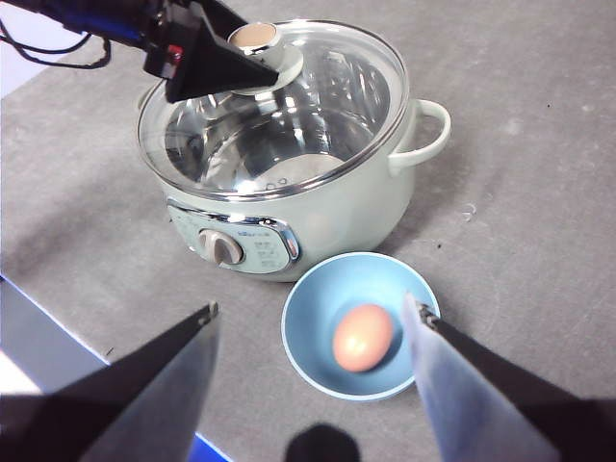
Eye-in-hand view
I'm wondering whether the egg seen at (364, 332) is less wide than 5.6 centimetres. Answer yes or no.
Yes
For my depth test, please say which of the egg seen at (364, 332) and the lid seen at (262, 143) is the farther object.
The lid
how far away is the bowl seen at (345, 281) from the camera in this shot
~14.9 inches
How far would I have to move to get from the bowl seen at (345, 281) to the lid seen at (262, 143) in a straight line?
~7.6 inches
